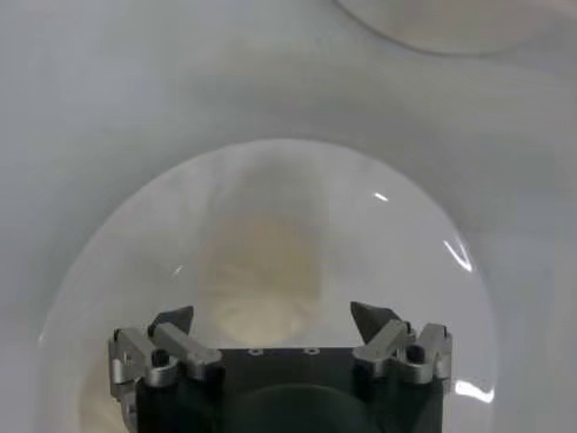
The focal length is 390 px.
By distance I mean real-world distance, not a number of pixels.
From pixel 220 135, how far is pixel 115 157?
0.07 metres

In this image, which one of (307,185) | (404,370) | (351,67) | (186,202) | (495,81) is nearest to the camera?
(404,370)

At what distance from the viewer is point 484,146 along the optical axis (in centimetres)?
32.3

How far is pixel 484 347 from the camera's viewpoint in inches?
11.78

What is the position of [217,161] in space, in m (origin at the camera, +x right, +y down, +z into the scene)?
(-0.044, -0.034, 0.241)

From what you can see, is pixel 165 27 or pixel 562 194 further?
pixel 562 194

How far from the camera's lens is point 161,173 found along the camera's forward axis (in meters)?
0.25

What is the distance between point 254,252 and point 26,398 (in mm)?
170

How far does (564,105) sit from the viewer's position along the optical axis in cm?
34.6

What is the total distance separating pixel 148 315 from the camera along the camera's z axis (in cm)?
24.0

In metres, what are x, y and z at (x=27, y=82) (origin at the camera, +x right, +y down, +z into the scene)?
(-0.162, -0.083, 0.228)

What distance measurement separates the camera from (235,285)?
257 mm

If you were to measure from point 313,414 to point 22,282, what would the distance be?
20.1 cm

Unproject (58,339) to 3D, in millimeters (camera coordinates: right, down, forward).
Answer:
(-136, 72, 215)

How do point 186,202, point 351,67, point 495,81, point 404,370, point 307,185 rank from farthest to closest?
point 495,81 → point 351,67 → point 307,185 → point 186,202 → point 404,370

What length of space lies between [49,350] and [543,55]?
1.407 feet

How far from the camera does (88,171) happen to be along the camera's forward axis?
0.24 m

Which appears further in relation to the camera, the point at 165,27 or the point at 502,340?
the point at 502,340

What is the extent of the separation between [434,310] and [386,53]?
7.65 inches

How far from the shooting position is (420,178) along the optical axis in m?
0.31

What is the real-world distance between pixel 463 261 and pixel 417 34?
173 mm

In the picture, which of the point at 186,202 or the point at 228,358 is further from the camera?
the point at 186,202

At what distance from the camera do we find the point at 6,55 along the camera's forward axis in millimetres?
225
